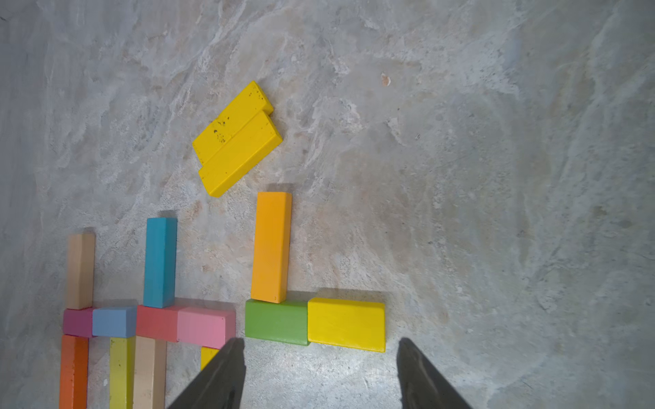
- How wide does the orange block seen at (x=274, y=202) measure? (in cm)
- Something like 3.2 centimeters.
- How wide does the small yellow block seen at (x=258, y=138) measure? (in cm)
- Something like 3.4 centimeters.
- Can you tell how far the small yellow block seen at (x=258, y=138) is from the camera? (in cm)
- The depth is 21.7 centimeters.
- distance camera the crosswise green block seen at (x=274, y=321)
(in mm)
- Its depth is about 197 millimeters.
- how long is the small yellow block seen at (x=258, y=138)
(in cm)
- About 9.1 centimeters, I think.
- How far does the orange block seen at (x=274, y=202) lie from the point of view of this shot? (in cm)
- The orange block seen at (x=274, y=202) sits about 20.6 centimeters away.
